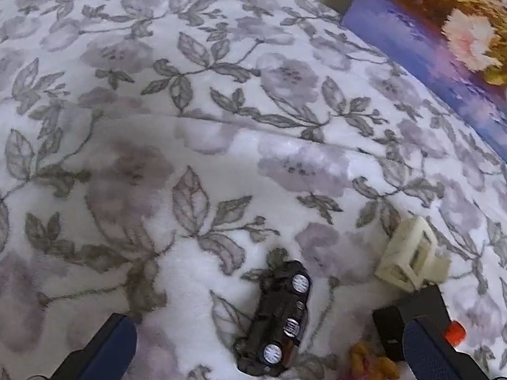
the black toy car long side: 7.1cm
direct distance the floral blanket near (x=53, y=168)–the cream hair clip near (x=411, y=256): 26.4cm
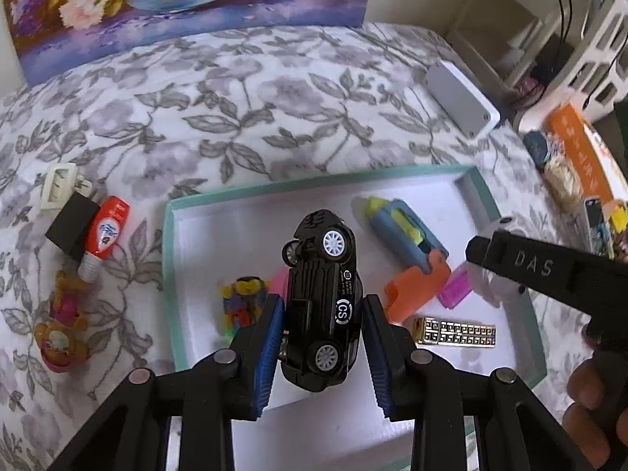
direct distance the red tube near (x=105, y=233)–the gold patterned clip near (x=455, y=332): 28.9cm
